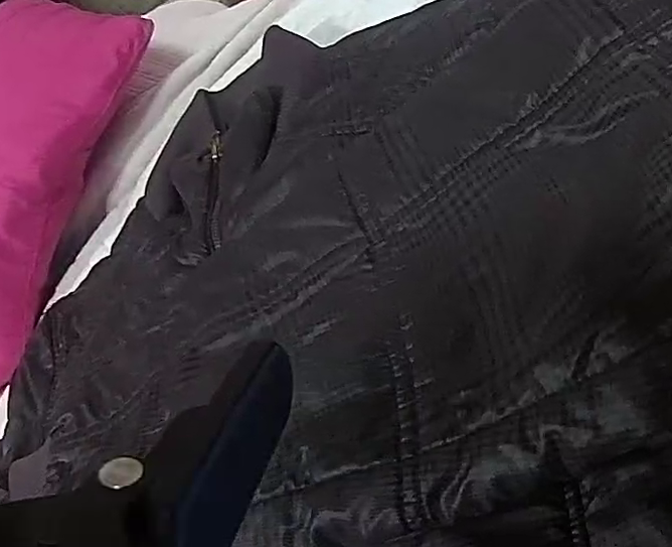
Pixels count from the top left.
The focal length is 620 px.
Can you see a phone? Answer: no
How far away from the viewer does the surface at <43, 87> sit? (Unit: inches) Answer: 20.5 inches
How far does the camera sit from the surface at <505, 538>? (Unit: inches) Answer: 6.5 inches
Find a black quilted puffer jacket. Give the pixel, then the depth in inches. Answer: <467, 277>, 8.5 inches
